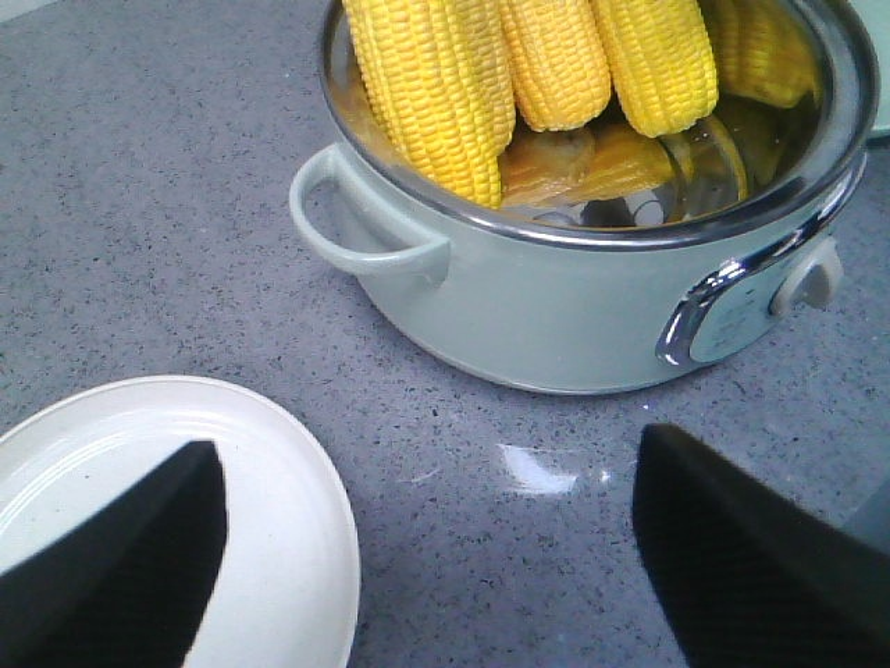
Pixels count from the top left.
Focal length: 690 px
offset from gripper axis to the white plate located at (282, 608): 61mm to the left, then 157mm down
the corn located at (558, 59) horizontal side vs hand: right
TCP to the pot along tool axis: 144mm
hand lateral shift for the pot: 63mm to the right
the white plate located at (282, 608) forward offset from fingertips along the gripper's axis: 126mm
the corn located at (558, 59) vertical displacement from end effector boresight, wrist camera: 58mm up
